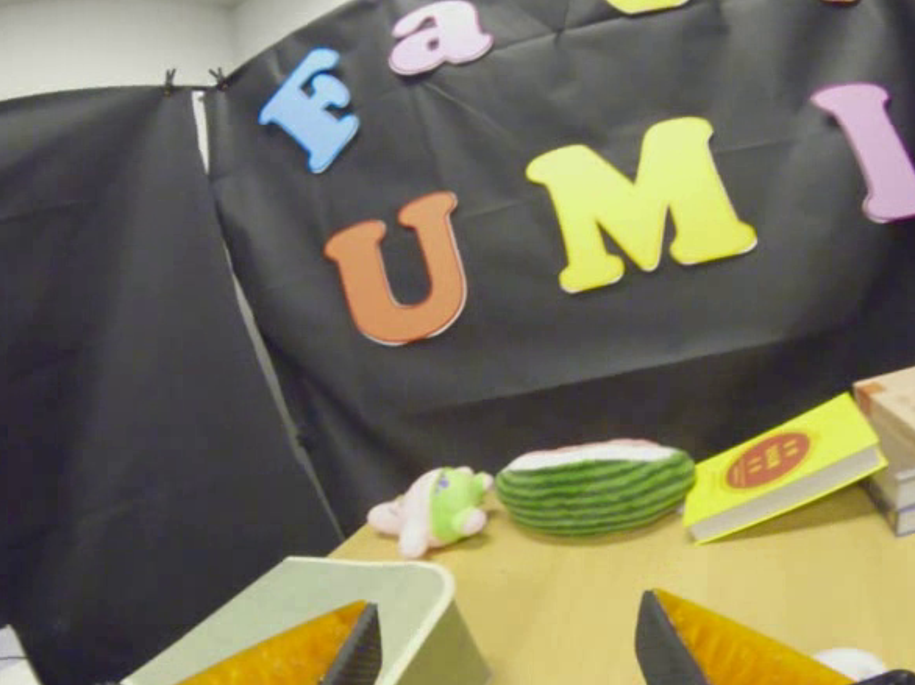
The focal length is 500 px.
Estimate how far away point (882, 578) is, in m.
0.396
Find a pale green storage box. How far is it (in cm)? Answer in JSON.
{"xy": [405, 668], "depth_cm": 33.4}
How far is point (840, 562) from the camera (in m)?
0.457
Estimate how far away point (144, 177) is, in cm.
90.6
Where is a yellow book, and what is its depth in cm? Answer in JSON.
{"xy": [783, 462], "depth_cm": 59.3}
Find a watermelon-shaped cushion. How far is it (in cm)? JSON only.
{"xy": [595, 486], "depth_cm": 66.0}
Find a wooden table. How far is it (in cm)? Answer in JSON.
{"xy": [887, 606], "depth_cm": 35.0}
